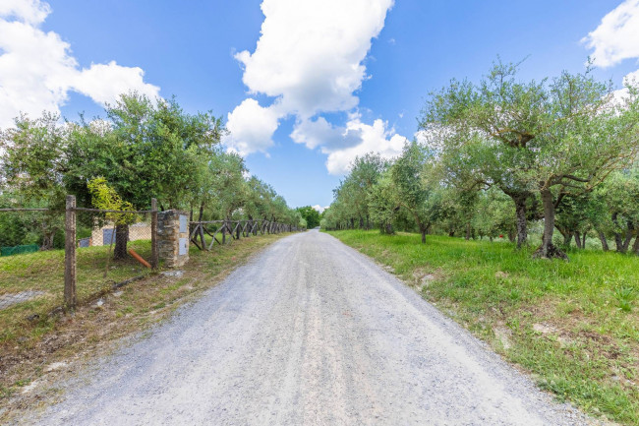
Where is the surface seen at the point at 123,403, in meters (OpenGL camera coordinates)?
(-2.22, -2.16, -2.73)

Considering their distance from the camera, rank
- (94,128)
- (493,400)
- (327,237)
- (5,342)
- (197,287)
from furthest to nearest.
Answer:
(327,237)
(94,128)
(197,287)
(5,342)
(493,400)

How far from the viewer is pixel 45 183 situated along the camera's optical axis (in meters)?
8.86

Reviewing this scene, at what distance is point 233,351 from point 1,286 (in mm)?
7663

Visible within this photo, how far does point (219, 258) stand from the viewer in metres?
12.0

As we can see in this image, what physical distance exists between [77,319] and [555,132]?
12.9 metres

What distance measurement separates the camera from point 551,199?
28.3 feet

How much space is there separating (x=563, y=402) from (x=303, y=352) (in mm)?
3335

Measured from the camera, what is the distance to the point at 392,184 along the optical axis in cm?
1761

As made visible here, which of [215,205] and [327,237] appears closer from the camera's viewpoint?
[215,205]

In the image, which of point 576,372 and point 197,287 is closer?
point 576,372

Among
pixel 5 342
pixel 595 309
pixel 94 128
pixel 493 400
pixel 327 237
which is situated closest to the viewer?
pixel 493 400

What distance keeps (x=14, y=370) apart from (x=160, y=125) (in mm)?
8982

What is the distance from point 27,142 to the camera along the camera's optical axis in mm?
8242

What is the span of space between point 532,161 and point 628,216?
15384 millimetres

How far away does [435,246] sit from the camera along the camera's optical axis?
1395 centimetres

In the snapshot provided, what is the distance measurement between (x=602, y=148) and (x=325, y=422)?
8972 mm

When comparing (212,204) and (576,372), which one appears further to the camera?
(212,204)

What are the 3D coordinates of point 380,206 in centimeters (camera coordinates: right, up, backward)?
(505, 57, -1981)

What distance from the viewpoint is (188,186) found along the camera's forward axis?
34.8 ft

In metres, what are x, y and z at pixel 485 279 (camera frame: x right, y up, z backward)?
(4.69, -1.89, -6.82)

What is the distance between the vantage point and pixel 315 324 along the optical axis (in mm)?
4812

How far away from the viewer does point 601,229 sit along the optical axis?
16547 mm
